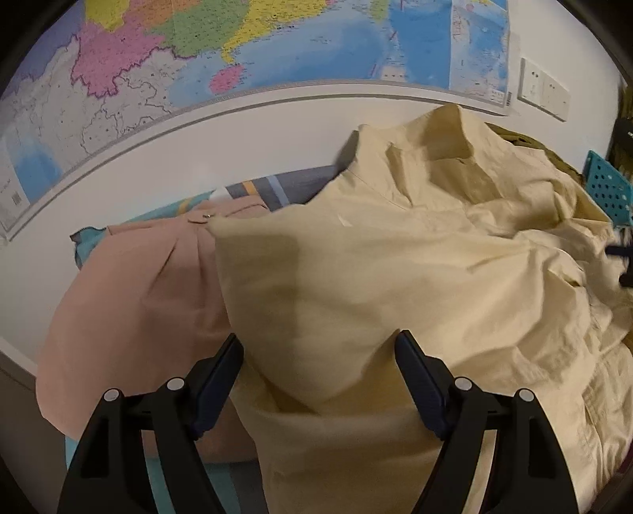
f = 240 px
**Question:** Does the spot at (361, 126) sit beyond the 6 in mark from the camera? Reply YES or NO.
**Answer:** YES

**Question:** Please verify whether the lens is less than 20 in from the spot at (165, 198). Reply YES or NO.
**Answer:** YES

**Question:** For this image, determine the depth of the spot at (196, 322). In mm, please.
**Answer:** About 149 mm.

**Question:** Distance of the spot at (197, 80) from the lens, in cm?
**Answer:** The spot at (197, 80) sits about 18.7 cm away.

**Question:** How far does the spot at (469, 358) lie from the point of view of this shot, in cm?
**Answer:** That's 11.2 cm.

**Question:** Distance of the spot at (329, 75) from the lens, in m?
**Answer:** About 0.218 m from the camera.

